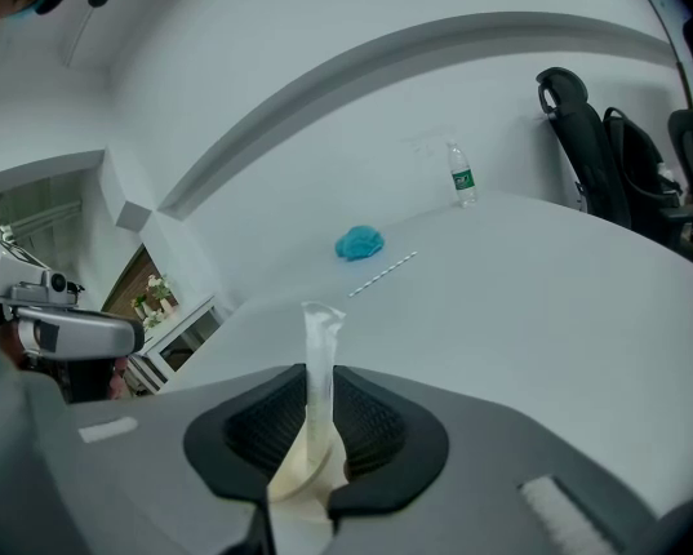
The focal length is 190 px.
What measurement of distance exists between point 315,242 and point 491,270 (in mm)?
867

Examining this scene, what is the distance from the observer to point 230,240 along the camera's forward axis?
3.658ft

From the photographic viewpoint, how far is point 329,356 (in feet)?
0.349

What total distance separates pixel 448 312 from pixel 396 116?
0.891 m

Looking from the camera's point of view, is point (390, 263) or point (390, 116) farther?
point (390, 116)

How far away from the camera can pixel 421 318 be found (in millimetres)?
266

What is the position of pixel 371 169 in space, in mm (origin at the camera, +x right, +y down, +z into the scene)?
(122, -496, 837)

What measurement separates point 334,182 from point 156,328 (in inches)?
54.07

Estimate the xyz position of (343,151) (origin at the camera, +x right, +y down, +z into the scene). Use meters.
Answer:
(0.000, -0.584, 0.815)

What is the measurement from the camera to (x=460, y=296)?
270mm

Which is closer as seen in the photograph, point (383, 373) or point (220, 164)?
point (383, 373)

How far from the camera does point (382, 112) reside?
71.6 cm

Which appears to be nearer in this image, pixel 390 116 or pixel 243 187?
pixel 390 116

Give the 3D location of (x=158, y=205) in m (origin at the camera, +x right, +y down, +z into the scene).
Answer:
(-1.272, -0.493, 0.928)

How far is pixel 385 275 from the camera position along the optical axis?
42.5 centimetres

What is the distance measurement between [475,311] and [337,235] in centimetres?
83.7

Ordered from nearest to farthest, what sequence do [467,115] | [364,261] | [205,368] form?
1. [205,368]
2. [364,261]
3. [467,115]

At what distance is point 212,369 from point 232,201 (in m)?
1.009

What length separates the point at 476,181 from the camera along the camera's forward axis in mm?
780

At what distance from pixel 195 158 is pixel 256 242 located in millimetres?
599

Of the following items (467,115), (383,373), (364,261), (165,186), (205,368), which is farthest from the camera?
(165,186)

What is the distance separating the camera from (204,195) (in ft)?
3.277

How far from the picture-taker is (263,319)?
469mm
